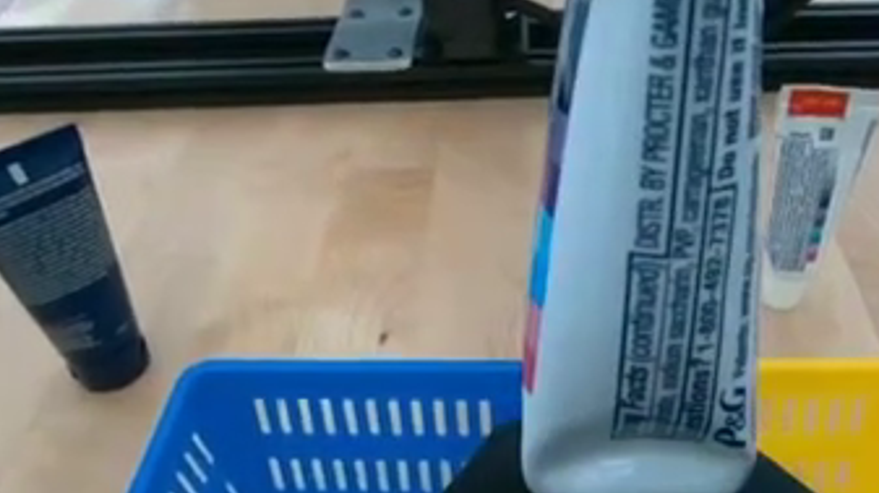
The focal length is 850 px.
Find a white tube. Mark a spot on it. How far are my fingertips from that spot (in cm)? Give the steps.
Where the fingertips would meet: at (612, 441), depth ≈ 11.0 cm
White tube: at (645, 207), depth ≈ 7.3 cm
Forward = object depth - fingertip depth = 7.3 - 11.0 = -3.7 cm
Right of the fingertips ≈ 0.0 cm
Down from the fingertips ≈ -2.6 cm
Straight-line distance = sqrt(forward^2 + right^2 + down^2) = sqrt((-3.7)^2 + 0.0^2 + (-2.6)^2) = 4.5 cm
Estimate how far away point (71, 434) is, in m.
0.31
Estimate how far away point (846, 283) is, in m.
0.36
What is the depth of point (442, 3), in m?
0.46
